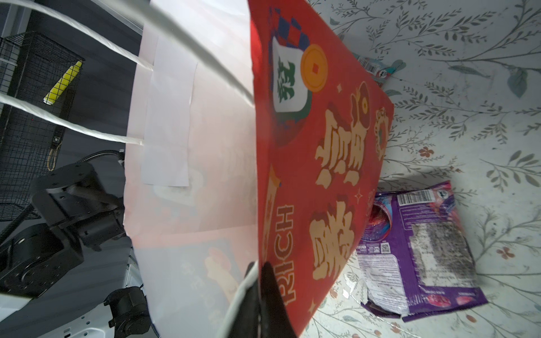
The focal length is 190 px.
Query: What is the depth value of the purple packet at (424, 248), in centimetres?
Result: Approx. 21.3 centimetres.
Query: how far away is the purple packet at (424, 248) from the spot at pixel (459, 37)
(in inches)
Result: Approx. 10.7 inches.
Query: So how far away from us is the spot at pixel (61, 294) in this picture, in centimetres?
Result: Approx. 56.1 centimetres.
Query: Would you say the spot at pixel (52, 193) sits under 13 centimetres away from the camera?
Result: No.
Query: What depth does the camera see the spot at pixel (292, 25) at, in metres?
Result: Approx. 0.068 metres.
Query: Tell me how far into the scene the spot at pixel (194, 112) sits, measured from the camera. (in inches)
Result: Approx. 6.9 inches.
